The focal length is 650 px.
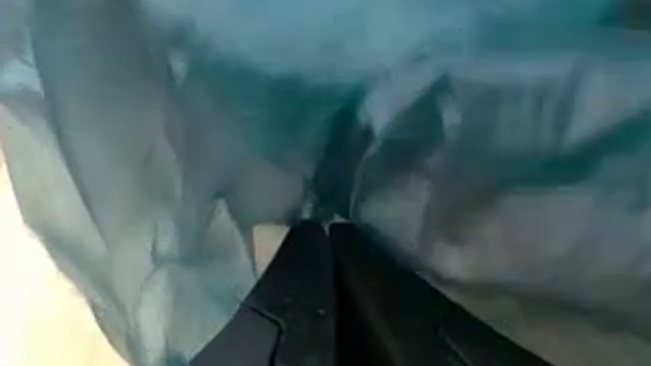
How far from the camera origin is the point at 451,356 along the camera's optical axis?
6.4 centimetres

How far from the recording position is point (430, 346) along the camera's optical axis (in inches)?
2.62

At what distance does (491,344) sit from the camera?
67 millimetres

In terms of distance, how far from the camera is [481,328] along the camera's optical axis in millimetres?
71

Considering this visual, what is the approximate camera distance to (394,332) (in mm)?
70

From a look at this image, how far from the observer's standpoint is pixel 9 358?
13.02 inches

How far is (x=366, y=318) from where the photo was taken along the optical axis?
76mm

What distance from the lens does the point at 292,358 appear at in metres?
0.063

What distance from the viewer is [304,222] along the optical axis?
0.103 metres

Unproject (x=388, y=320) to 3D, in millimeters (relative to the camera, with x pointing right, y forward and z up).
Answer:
(7, 72, -15)

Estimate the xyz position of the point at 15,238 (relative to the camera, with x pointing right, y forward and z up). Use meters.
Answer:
(-0.181, 0.367, -0.032)
